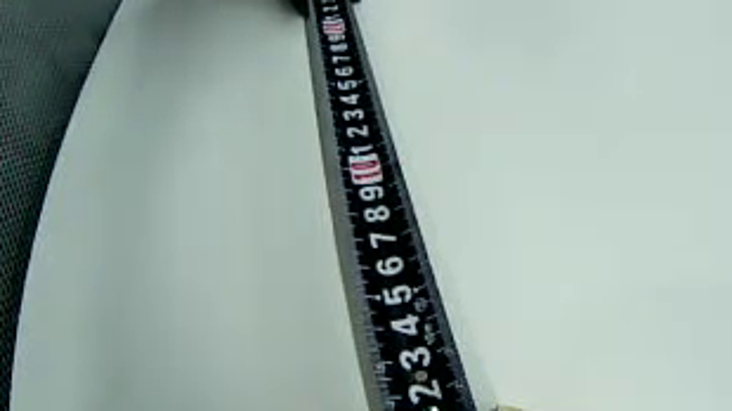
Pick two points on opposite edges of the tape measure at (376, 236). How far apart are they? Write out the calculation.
True size ≈ 2.7 cm
Opposite edges: (338, 249), (417, 224)
Apparent size = √((417 − 338)² + (249 − 224)²) = 83 px
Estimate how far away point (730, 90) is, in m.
0.201
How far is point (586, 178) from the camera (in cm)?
17.6
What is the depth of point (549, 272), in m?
0.153
